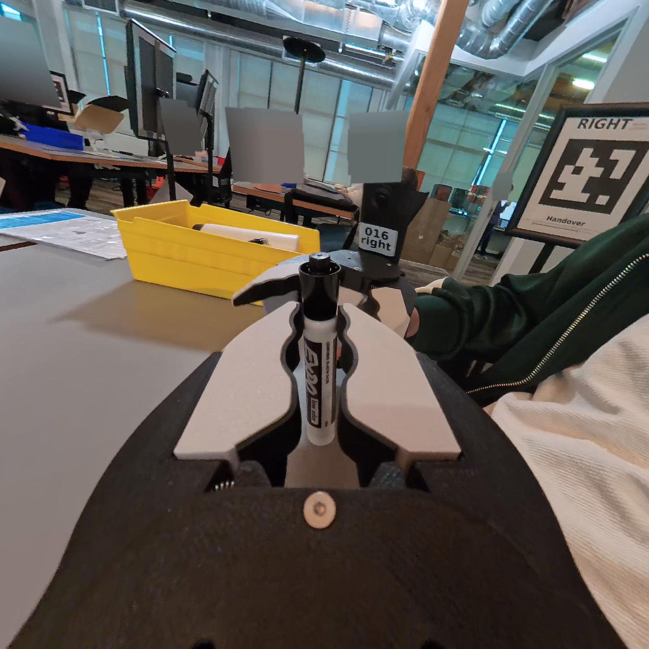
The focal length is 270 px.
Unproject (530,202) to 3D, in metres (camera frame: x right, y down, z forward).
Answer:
(0.564, -0.334, 0.747)

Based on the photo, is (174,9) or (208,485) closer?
(208,485)

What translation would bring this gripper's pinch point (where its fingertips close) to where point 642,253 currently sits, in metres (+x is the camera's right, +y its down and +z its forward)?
(0.302, -0.058, 0.113)

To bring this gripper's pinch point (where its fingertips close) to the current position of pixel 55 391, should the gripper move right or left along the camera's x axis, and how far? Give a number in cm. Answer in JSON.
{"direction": "left", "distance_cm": 22.7}

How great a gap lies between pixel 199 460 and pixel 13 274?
515 mm

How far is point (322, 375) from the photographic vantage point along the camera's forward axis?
14.3 centimetres

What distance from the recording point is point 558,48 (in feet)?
8.777

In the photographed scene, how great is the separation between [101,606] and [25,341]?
353 millimetres

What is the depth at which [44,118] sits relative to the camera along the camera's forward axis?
2.058m

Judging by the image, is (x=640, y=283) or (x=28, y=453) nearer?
(x=28, y=453)

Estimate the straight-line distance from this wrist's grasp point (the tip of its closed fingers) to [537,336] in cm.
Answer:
28.8

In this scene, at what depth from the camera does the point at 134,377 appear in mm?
262

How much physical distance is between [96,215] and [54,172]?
182.1cm

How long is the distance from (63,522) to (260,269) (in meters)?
0.320

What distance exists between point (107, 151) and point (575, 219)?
3030 mm

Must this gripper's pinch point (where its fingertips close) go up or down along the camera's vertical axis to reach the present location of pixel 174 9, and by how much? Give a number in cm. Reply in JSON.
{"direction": "up", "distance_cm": 522.1}

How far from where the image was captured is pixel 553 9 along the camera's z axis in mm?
2656

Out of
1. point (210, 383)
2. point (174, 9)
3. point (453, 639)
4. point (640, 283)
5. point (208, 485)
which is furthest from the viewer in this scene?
point (174, 9)

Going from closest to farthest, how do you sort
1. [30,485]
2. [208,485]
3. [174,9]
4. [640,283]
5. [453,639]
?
1. [453,639]
2. [208,485]
3. [30,485]
4. [640,283]
5. [174,9]

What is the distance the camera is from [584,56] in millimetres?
2541

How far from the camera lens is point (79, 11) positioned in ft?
16.392

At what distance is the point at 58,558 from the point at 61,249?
0.518m

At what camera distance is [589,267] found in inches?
12.14

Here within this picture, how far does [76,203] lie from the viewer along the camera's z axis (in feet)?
8.376

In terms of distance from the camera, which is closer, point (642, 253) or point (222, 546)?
point (222, 546)

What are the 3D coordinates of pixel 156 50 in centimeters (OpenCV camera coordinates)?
(-59.7, -97.4, 96.8)

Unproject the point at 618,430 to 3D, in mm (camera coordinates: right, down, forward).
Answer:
(220, 79, 204)
